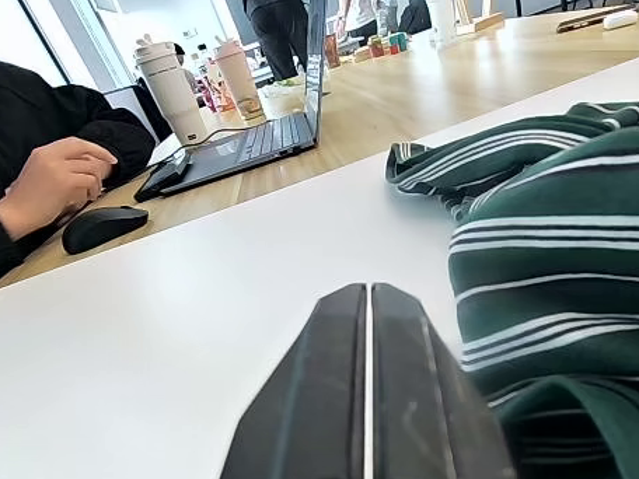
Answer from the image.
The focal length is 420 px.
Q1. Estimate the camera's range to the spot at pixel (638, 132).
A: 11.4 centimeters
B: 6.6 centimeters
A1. A

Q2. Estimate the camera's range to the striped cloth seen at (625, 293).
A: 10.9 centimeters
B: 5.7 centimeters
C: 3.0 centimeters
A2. A

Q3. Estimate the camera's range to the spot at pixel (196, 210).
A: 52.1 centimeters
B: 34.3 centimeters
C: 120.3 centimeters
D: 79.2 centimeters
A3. A

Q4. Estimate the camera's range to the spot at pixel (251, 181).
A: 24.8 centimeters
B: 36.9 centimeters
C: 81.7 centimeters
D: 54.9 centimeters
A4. D

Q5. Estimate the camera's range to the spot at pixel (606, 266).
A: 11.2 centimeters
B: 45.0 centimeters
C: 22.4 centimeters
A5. A

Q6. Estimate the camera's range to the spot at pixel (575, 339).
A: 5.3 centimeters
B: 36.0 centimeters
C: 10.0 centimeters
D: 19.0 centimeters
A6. C

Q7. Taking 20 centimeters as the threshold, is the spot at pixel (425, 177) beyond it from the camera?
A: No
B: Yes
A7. B

